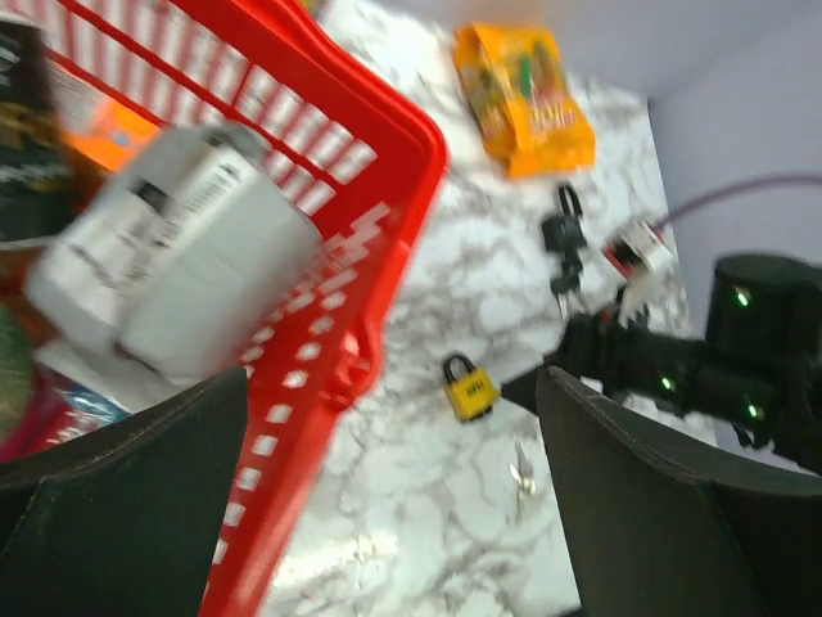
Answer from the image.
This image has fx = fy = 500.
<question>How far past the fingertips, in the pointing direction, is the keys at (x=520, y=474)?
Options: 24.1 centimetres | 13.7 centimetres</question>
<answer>13.7 centimetres</answer>
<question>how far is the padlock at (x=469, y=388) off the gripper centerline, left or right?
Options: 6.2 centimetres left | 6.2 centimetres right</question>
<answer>6.2 centimetres right</answer>
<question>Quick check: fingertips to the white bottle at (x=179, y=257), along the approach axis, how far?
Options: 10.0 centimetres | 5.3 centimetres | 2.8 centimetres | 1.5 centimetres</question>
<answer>10.0 centimetres</answer>
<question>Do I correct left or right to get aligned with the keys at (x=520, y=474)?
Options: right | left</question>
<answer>right</answer>
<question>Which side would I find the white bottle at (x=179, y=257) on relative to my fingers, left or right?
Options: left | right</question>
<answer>left</answer>
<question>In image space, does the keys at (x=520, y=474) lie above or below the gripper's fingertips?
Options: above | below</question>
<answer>below</answer>
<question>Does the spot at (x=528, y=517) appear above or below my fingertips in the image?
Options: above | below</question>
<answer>below</answer>
